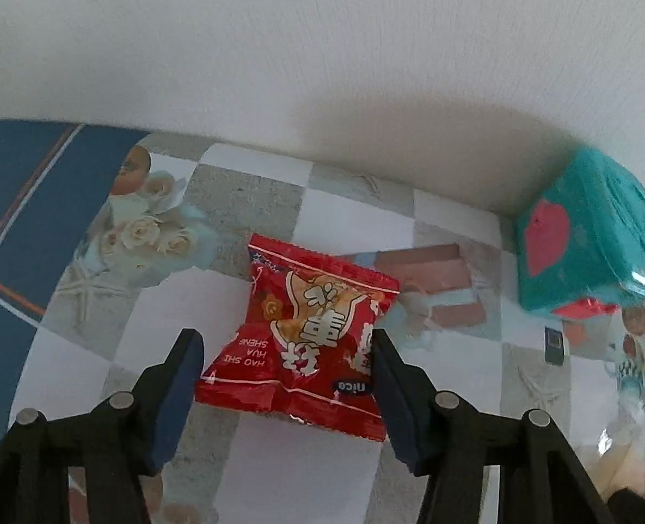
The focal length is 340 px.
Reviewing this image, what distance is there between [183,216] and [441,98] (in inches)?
6.07

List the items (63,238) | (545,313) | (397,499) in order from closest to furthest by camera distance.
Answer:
1. (397,499)
2. (63,238)
3. (545,313)

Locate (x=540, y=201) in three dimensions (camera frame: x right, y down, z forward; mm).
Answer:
(140, -36, 178)

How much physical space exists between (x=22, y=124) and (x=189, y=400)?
11.60 inches

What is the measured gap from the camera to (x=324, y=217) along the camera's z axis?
0.606ft

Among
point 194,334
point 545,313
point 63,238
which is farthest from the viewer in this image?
point 545,313

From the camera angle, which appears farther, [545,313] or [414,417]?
[545,313]

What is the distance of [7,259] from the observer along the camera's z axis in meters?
0.14

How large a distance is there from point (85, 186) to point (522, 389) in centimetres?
29.4

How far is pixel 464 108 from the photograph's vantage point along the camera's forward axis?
0.16 metres

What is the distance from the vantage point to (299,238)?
176 millimetres

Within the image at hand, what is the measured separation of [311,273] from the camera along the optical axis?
135 millimetres

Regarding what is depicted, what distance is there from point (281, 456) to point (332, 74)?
0.19 meters

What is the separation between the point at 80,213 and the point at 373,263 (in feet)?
0.57

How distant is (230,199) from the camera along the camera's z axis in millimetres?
180

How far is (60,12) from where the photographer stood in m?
0.11

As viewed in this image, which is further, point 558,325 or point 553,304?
point 558,325

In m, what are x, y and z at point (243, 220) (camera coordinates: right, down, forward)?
(-0.043, -0.022, 0.176)

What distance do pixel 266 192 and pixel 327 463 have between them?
0.475 ft

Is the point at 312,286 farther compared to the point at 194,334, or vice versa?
the point at 312,286

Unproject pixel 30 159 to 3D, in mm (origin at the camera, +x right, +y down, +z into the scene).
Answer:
(-221, -78, 173)

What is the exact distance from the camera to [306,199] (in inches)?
7.40

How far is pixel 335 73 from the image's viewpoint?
15.4 cm
